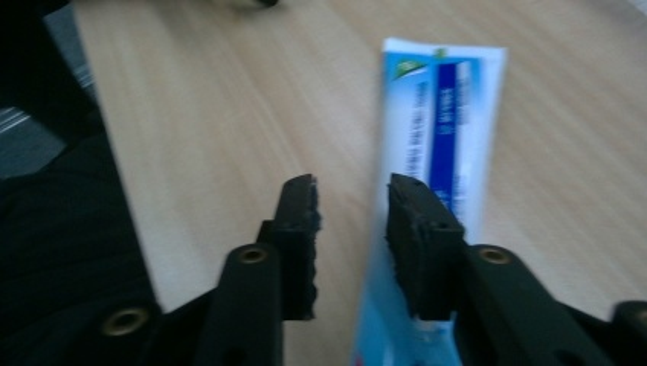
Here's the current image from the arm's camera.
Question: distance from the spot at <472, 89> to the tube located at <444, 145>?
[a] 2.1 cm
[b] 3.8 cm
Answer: b

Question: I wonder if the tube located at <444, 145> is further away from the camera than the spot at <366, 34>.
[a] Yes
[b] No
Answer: b

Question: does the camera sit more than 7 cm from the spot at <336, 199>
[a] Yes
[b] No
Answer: a

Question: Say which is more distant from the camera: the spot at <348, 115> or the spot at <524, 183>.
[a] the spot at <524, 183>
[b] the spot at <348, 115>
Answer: b

